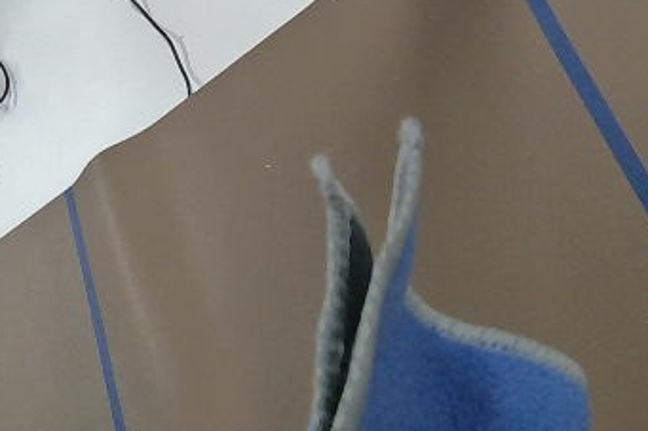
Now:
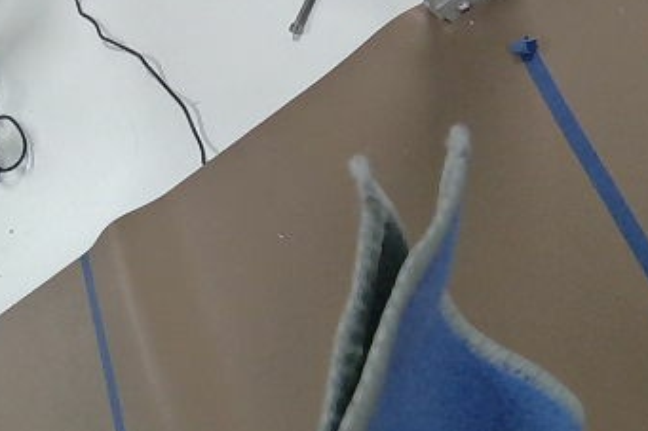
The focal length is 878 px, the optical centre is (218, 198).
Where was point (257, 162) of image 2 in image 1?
[244, 92]
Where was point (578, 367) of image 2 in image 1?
[568, 292]
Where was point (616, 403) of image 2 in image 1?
[605, 327]
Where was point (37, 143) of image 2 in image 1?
[19, 80]
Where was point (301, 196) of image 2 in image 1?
[288, 126]
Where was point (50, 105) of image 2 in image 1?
[32, 41]
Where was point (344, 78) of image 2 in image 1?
[334, 5]
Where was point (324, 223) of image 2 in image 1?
[312, 152]
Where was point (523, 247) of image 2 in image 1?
[514, 173]
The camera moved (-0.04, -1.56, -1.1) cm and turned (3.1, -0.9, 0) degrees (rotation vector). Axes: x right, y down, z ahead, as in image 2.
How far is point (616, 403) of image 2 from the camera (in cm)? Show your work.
Same point in image 1: (605, 327)
Lens distortion: small
Corrected for the turn = (605, 327) rotated by (-3.1, 0.9, 0) degrees = (625, 377)
Shift in y = 377 − 403 = -26 px
Pixels from centre = 377 − 198 = 179 px
Depth = (focal length × move down − pixels from centre × move ahead) / shift = (878 × (-1.56) − 179 × (-1.1)) / (-26) = (-1369.68 − (-196.9)) / (-26) = -1172.78 / (-26) = 45.1 cm
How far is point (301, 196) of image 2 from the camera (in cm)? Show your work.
Same point in image 1: (288, 126)
Lens distortion: small
Corrected for the turn = (288, 126) rotated by (-3.1, 0.9, 0) degrees = (302, 174)
Shift in y = 174 − 196 = -22 px
Pixels from centre = 174 − 198 = -24 px
Depth = (focal length × move down − pixels from centre × move ahead) / shift = (878 × (-1.56) − (-24) × (-1.1)) / (-22) = (-1369.68 − 26.4) / (-22) = -1396.08 / (-22) = 63.5 cm
